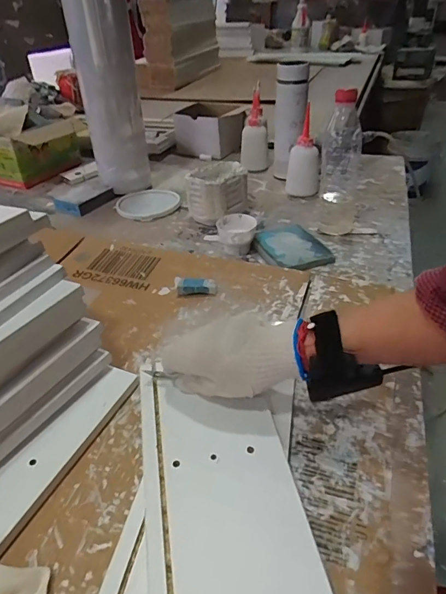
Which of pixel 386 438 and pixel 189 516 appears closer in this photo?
pixel 189 516

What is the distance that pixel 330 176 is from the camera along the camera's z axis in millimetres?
673

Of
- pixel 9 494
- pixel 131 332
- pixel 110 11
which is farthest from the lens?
pixel 110 11

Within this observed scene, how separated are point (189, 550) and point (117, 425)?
0.150 meters

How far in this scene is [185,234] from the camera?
0.755m

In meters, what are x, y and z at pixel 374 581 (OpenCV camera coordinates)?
(0.109, 0.205, 0.305)

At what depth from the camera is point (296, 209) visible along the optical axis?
81.3cm

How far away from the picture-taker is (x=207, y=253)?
2.287ft

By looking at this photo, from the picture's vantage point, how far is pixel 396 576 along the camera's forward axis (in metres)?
0.308

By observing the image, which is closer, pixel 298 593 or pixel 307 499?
pixel 298 593

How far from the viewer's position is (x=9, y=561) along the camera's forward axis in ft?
1.044

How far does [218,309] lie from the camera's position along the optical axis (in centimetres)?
56.7

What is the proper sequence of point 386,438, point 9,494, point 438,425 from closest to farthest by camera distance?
point 9,494 < point 386,438 < point 438,425

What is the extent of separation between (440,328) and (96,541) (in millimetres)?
312

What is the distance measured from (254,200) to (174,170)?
0.257 m

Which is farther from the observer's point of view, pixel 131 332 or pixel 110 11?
pixel 110 11

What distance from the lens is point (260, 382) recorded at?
0.373 m

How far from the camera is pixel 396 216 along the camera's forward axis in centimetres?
78.2

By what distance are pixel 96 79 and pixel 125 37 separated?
0.292 feet

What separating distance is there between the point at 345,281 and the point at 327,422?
0.243 meters

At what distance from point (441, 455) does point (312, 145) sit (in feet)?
3.131

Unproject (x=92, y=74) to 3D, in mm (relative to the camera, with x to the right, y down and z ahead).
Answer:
(-234, -399, 758)

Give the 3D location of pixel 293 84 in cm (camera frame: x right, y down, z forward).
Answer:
(13.6, -41.1, 81.9)
